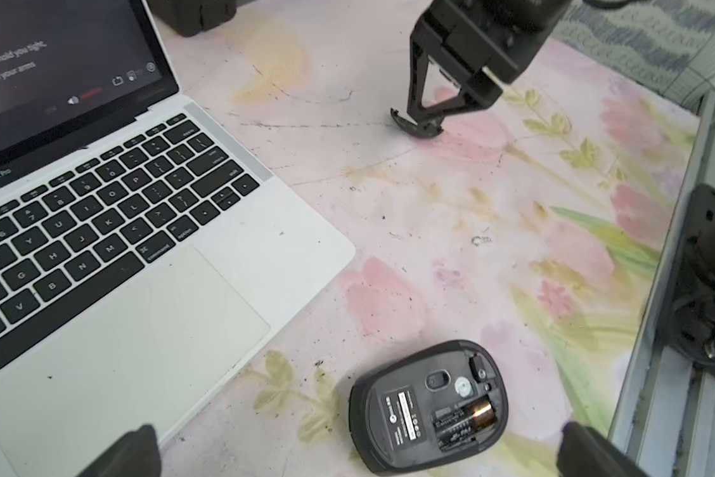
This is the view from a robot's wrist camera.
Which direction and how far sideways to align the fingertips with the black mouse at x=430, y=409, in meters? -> 0.041 meters right, roughly.
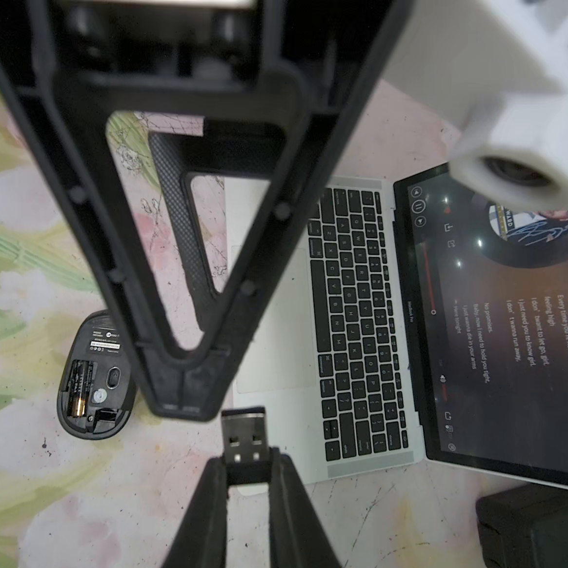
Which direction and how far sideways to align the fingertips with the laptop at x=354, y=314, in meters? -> 0.118 meters right, roughly.
